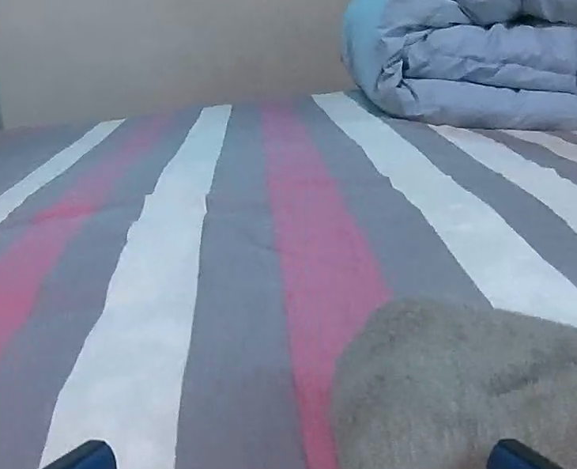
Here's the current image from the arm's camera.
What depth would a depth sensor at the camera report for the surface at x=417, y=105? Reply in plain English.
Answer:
The surface at x=417, y=105 is at a depth of 74.0 cm.
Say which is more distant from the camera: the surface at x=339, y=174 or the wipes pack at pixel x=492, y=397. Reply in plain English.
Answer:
I can't see the wipes pack here.
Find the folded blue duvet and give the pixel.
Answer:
x=531, y=34
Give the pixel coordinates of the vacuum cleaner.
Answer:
This photo doesn't show any vacuum cleaner.
